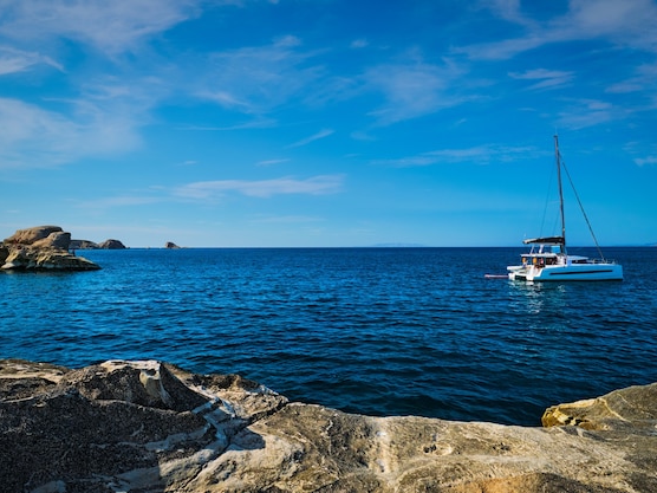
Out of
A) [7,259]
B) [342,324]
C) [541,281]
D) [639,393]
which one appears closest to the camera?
[639,393]

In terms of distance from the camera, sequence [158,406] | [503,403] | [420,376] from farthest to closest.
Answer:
[420,376]
[503,403]
[158,406]

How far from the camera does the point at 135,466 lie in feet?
14.6

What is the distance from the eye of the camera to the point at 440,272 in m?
62.9

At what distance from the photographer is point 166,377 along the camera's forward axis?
6.10m

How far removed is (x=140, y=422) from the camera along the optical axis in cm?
496

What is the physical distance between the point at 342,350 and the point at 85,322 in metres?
16.9

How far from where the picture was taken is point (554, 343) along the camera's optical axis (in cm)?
1846

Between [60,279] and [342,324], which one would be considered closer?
[342,324]

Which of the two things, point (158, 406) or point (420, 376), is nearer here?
point (158, 406)

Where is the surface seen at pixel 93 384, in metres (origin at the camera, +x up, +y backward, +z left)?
(-1.99, -5.35, 3.37)

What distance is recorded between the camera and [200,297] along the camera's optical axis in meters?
33.7

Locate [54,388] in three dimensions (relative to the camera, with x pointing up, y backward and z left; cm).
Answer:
(-198, -518, 380)

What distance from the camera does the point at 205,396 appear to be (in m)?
6.40

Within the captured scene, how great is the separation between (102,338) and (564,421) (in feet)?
65.3

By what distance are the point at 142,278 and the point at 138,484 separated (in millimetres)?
55710

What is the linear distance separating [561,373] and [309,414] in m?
12.0

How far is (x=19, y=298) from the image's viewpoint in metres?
32.5

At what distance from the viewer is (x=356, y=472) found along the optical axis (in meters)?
4.91

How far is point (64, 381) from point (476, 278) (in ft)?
173

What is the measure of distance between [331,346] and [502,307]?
57.7 ft

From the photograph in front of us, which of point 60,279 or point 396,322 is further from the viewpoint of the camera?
point 60,279

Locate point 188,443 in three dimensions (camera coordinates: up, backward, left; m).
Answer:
(-2.64, -4.97, 1.87)
